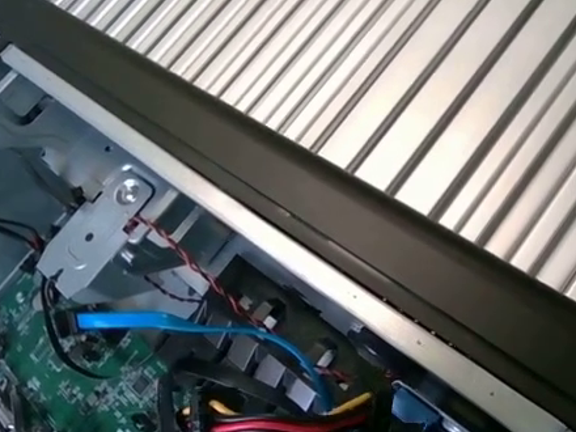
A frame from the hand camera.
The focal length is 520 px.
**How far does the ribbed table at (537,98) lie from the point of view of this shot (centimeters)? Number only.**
38.3

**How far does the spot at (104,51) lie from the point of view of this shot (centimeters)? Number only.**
29.8

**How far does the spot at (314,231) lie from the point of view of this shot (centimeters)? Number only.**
20.2

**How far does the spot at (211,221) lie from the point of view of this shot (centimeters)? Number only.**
27.9

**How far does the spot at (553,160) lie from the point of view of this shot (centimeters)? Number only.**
35.8

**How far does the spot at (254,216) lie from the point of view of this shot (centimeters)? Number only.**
21.5

